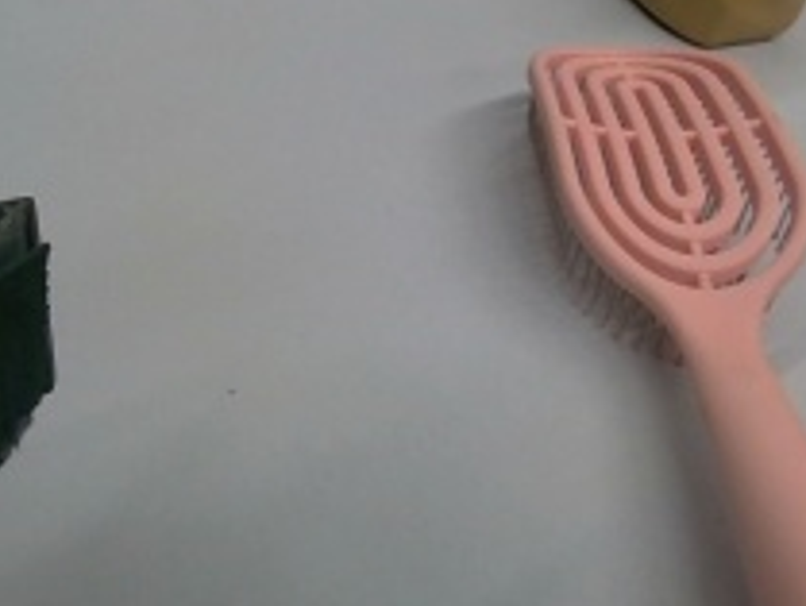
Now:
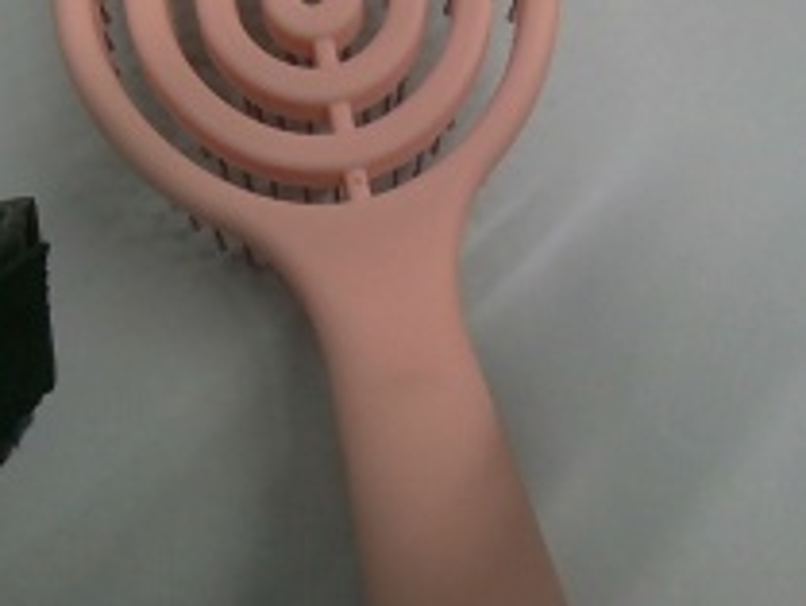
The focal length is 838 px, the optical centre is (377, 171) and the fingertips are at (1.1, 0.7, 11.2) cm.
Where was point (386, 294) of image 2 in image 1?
[725, 334]
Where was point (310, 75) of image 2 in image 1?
[680, 227]
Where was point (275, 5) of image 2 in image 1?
[662, 193]
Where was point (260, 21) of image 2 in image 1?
[654, 199]
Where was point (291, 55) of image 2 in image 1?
[670, 216]
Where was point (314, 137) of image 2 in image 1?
[682, 255]
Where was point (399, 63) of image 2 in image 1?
[726, 230]
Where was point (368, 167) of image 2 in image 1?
[711, 274]
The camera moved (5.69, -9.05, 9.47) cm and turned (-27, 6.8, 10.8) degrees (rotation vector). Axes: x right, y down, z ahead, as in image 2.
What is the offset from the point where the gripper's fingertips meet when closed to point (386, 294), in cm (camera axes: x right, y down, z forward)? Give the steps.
Same point in image 1: (725, 334)
Lens distortion: small
Corrected for the turn = (725, 334) rotated by (27, -6.8, -10.8) degrees = (609, -126)
Shift in y = -126 - 294 = -420 px
Pixels from centre = -126 - 171 = -297 px
Depth = (focal length · move down - pixels from centre · move ahead) / shift = (838 · (-9.05) - (-297) · 9.47) / (-420) = (-7583.9 - (-2812.59)) / (-420) = -4771.31 / (-420) = 11.4 cm
Right of the camera = (x - centre x) · depth / focal length = (386 - 377) · 11.4 / 838 = 0.1 cm
Down from the camera = (y - centre y) · depth / focal length = (294 - 171) · 11.4 / 838 = 1.7 cm
Offset = (right, down, depth) - fingertips = (0.1, 1.7, 11.4) - (1.1, 0.7, 11.2) = (-1.0, 1.0, 0.2) cm
If I closed now, would that point be between the fingertips? maybe
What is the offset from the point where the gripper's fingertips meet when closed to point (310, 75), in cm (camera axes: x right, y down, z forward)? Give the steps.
Same point in image 1: (680, 227)
Lens distortion: small
Corrected for the turn = (680, 227) rotated by (27, -6.8, -10.8) degrees = (561, -235)
Shift in y = -235 - 75 = -310 px
Pixels from centre = -235 - 171 = -406 px
Depth = (focal length · move down - pixels from centre · move ahead) / shift = (838 · (-9.05) - (-406) · 9.47) / (-310) = (-7583.9 - (-3844.82)) / (-310) = -3739.08 / (-310) = 12.1 cm
Right of the camera = (x - centre x) · depth / focal length = (310 - 377) · 12.1 / 838 = -1.0 cm
Down from the camera = (y - centre y) · depth / focal length = (75 - 171) · 12.1 / 838 = -1.4 cm
Offset = (right, down, depth) - fingertips = (-1.0, -1.4, 12.1) - (1.1, 0.7, 11.2) = (-2.1, -2.1, 0.9) cm
If I closed now, would that point be between the fingertips? maybe
